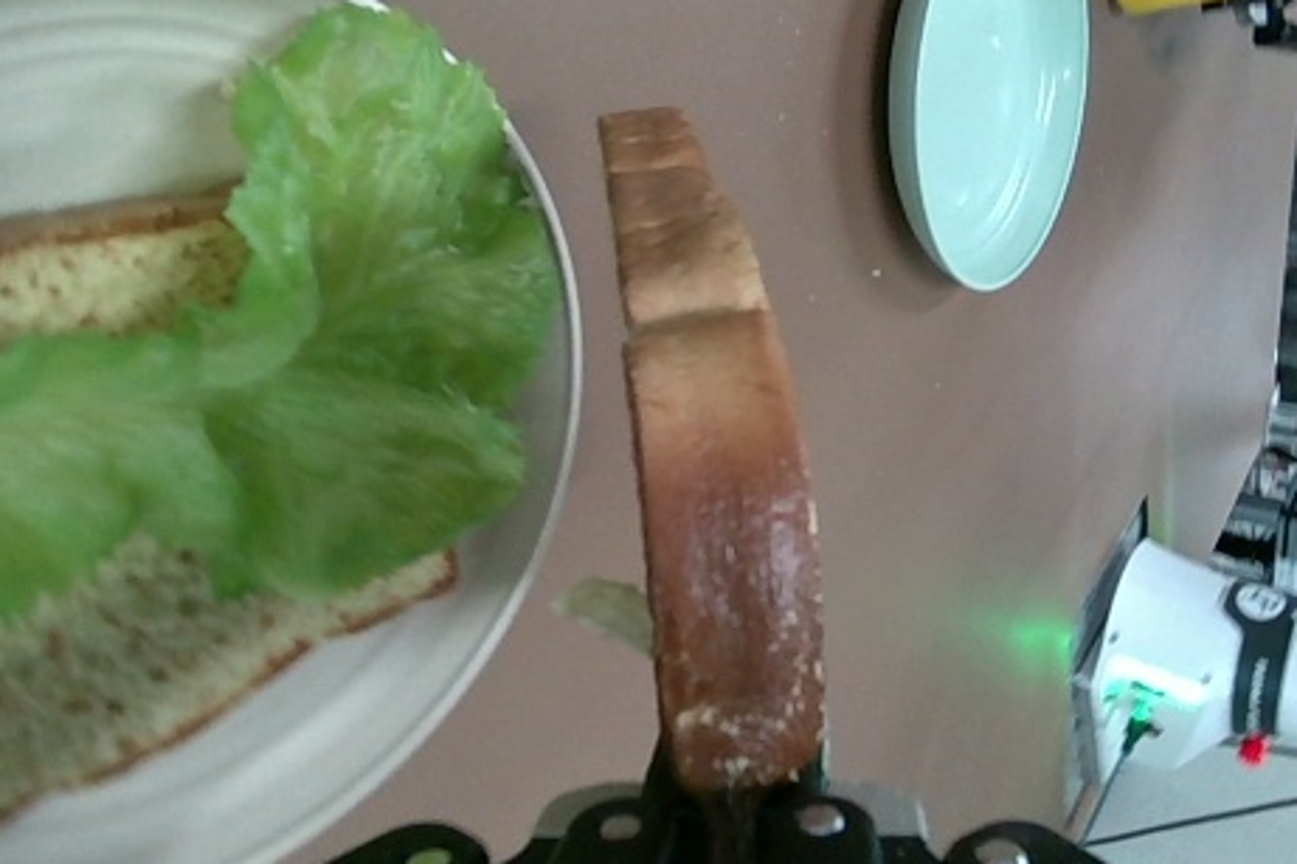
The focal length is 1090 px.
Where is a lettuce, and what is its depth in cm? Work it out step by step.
Location: (313, 437)
Edges: (21, 613), (510, 164)
Apparent size = sqrt((510 - 21)^2 + (613 - 164)^2) = 664 px
True size: about 14.0 cm
Distance = focal length * true size / apparent size = 1090 * 14.0 / 664 = 23.0 cm
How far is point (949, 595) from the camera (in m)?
0.639
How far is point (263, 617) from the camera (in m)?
0.245
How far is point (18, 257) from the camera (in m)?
0.202
